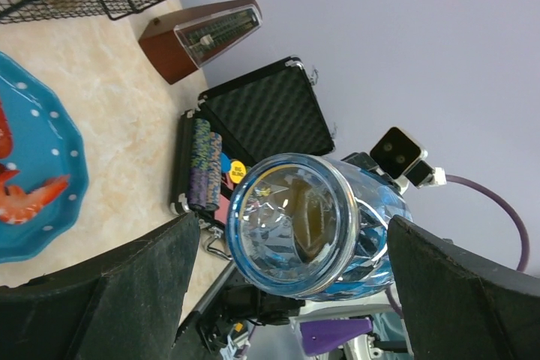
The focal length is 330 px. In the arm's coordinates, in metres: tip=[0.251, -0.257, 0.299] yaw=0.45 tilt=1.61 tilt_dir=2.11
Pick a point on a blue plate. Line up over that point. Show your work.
Blue plate: at (46, 157)
Going straight down, the gripper lands at: (289, 222)
Error right in the image ~ -0.007 m
Error up in the image ~ 0.161 m
Image right, in the arm's axes = (cos(yaw), sin(yaw)) = (cos(0.45), sin(0.45)) = (0.900, 0.435)
Image up, in the arm's axes = (-sin(yaw), cos(yaw)) = (-0.435, 0.900)
Move = error right * image right + error up * image up = -0.007 * (0.900, 0.435) + 0.161 * (-0.435, 0.900) = (-0.076, 0.142) m
Target = tip + move = (0.251, -0.257) + (-0.076, 0.142) = (0.175, -0.115) m
Distance to move = sqrt((-0.076)**2 + 0.142**2) = 0.161 m
Already lined up (within 0.02 m)? 0.161 >= 0.02, so no
